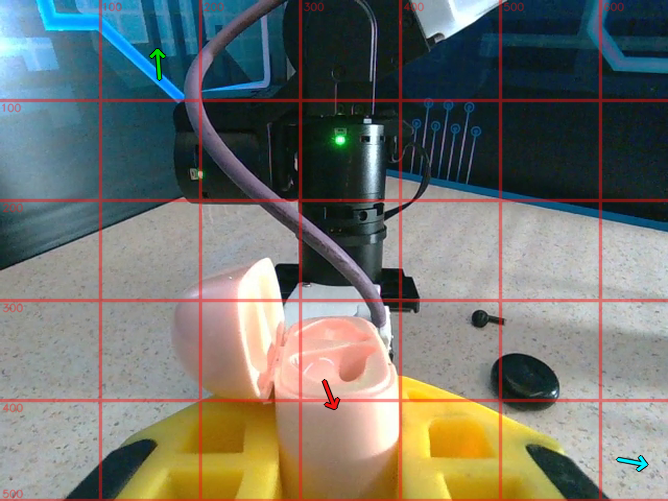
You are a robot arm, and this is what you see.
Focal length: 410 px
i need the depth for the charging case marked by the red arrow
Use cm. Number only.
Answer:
5.6
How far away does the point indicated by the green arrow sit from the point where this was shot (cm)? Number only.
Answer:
57.3
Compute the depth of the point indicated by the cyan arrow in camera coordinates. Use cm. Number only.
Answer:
26.7
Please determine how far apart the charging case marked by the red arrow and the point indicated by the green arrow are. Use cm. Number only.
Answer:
65.1
